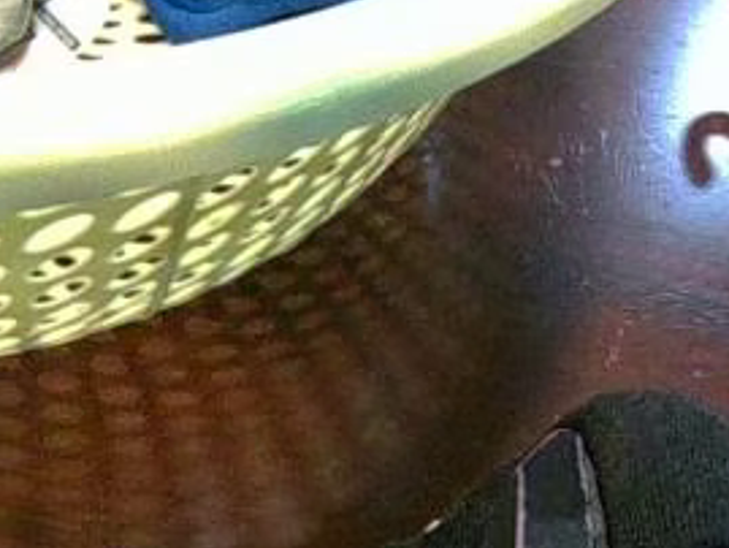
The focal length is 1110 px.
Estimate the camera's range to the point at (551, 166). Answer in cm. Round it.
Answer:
25 cm
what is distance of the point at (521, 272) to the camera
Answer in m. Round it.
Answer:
0.23 m
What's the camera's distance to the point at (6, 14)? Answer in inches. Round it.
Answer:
10 in
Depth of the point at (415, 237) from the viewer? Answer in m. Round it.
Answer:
0.23 m
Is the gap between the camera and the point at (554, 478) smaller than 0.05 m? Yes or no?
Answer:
No
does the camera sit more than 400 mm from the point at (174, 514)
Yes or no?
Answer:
No
